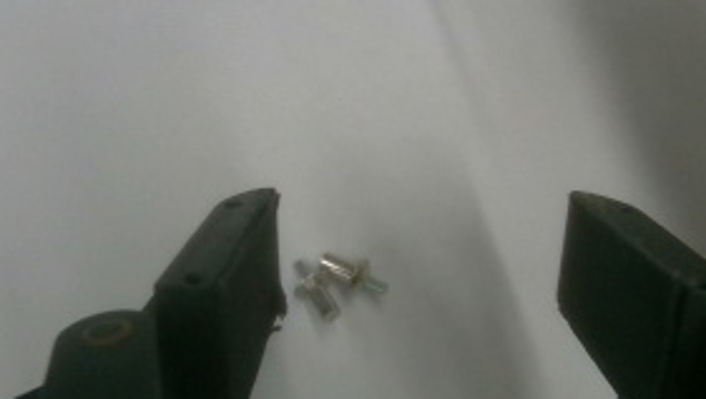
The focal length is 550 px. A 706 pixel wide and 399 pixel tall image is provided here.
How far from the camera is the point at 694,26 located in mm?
140

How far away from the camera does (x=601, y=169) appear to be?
0.14 meters

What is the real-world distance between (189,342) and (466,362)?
0.269 ft

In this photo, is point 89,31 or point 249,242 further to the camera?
point 89,31

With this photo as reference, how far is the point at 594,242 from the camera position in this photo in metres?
0.09

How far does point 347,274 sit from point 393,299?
0.01 m

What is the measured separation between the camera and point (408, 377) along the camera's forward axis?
5.15 inches

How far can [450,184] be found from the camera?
0.448 feet

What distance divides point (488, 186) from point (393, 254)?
2.9 centimetres

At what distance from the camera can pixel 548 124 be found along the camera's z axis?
5.42 inches

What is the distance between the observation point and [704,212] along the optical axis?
13.4 centimetres

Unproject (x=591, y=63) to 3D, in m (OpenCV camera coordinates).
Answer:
(0.062, -0.035, 0.139)

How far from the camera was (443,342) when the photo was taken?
132mm

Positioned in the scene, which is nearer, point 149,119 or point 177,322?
point 177,322

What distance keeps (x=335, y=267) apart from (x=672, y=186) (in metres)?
0.09

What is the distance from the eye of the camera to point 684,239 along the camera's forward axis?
134 mm

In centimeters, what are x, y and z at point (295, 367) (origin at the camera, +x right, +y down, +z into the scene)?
(-1.4, 4.0, 13.2)

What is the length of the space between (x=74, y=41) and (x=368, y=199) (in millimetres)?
87

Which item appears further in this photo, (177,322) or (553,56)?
(553,56)

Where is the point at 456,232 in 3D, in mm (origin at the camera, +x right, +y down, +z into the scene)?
(26, 8, 135)

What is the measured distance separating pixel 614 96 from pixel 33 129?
0.15 meters
